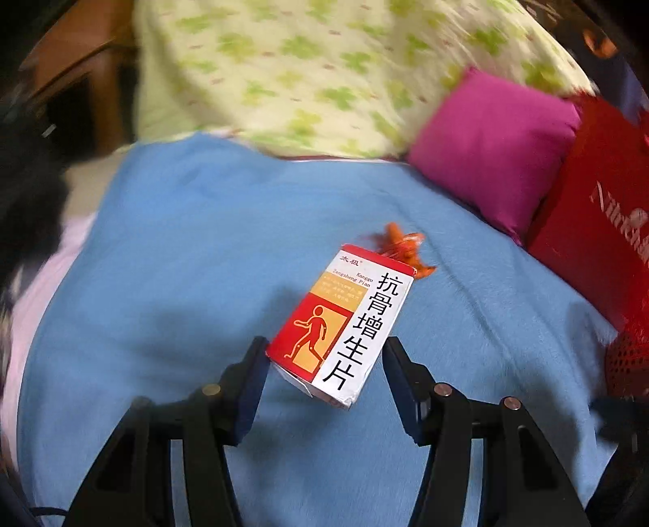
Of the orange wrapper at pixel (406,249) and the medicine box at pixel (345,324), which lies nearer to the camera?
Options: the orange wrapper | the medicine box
the medicine box
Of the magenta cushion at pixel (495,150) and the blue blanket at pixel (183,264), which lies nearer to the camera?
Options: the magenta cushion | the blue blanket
the blue blanket
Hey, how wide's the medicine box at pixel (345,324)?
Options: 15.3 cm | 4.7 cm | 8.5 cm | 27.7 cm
4.7 cm
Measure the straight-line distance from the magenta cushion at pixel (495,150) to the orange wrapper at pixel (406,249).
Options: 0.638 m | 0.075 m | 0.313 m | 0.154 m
0.313 m
